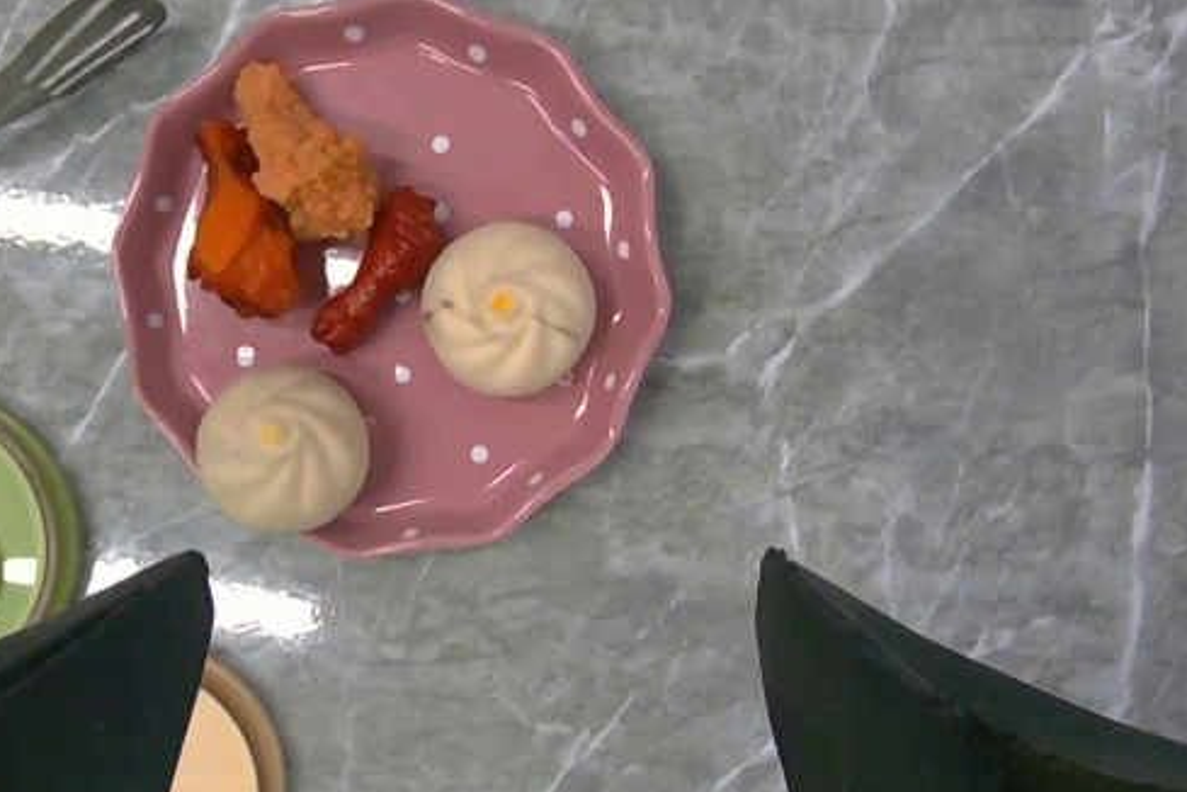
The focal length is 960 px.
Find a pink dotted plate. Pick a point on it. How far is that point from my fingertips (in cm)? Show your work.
Where the fingertips would meet: at (476, 577), depth ~ 14.9 cm
Pink dotted plate: at (474, 112), depth ~ 34.0 cm
Ahead = object depth - fingertip depth = 34.0 - 14.9 = 19.1 cm
Right of the fingertips ~ -0.8 cm
Down from the fingertips ~ -14.2 cm
Total distance = sqrt(ahead**2 + right**2 + down**2) = sqrt(19.1**2 + (-0.8)**2 + (-14.2)**2) = 23.8 cm
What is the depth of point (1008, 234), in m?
0.341
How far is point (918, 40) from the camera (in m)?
0.338
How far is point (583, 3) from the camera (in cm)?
34.4
